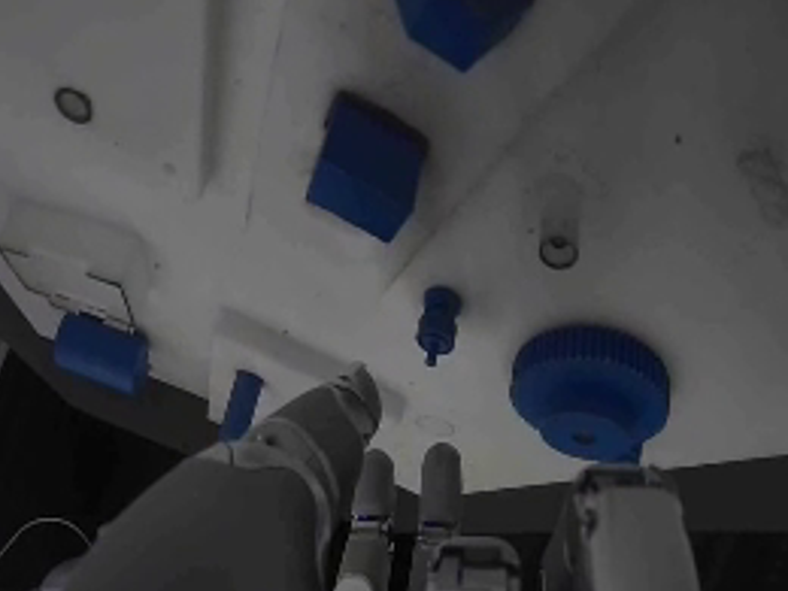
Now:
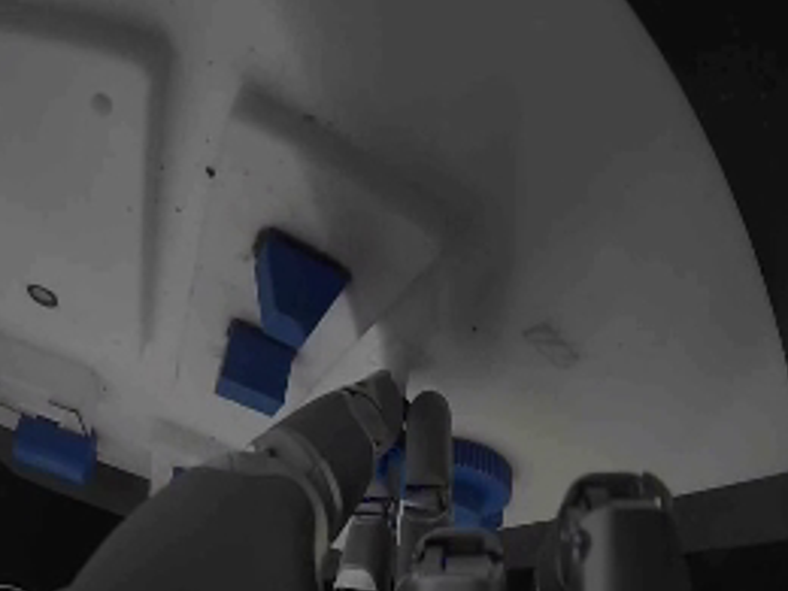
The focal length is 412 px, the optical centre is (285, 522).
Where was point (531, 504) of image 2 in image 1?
[673, 440]
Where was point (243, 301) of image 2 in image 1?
[357, 54]
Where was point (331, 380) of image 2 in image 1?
[464, 219]
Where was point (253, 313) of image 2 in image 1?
[369, 75]
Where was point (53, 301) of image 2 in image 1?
[87, 112]
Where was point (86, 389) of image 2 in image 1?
[132, 258]
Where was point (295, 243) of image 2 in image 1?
out of view
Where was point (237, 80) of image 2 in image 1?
out of view
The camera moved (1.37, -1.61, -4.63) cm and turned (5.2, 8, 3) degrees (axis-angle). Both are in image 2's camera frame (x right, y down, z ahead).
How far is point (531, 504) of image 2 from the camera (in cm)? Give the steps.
Same point in image 1: (673, 440)
Lens distortion: too large to triangulate
Depth ≈ 20.2 cm
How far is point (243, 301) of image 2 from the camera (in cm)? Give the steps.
Same point in image 1: (357, 54)
Lens distortion: too large to triangulate
Depth ≈ 11.4 cm
